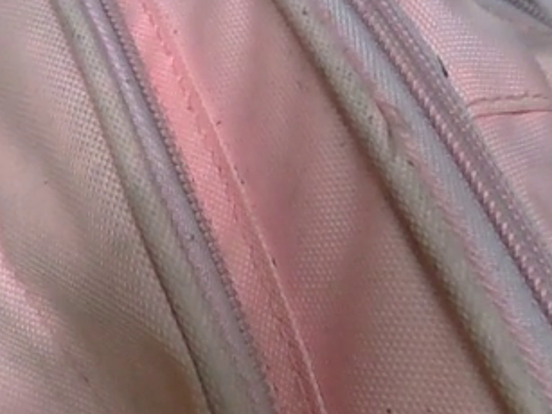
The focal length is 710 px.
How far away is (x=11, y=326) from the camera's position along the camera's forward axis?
11.4cm

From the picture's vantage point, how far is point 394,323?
9.7cm

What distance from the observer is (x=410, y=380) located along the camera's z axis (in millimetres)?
94

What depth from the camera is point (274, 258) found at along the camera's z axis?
10.7 centimetres

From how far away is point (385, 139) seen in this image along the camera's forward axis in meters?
0.102

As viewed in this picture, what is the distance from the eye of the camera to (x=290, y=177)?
109 millimetres

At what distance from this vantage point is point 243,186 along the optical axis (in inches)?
4.42

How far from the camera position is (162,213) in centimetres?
9.8

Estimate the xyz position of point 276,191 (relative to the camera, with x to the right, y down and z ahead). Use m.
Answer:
(0.000, -0.002, 0.109)

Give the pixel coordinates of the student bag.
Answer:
(439, 233)
